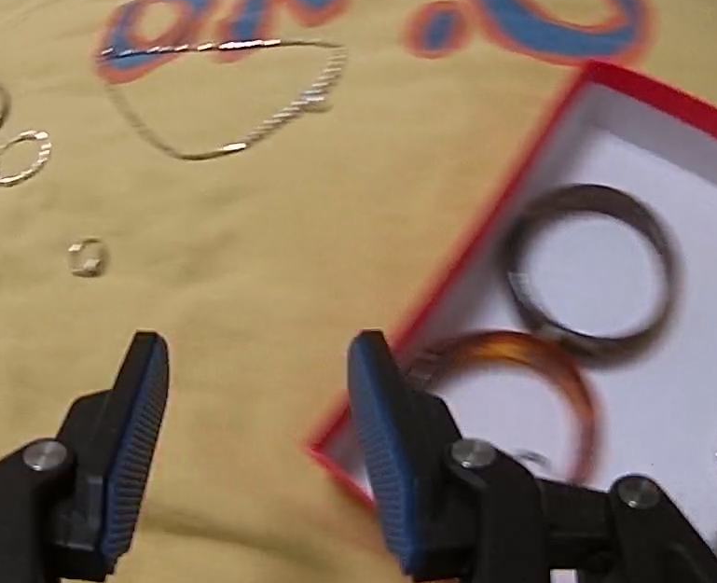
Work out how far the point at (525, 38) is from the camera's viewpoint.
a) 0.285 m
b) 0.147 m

a)

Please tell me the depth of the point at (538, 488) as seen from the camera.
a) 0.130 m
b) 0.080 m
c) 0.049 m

b)

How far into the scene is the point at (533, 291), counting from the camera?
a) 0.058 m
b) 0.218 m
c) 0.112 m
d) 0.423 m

b)

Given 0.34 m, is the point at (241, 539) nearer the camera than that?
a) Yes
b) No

a)

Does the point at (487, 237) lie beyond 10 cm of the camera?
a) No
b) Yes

b)

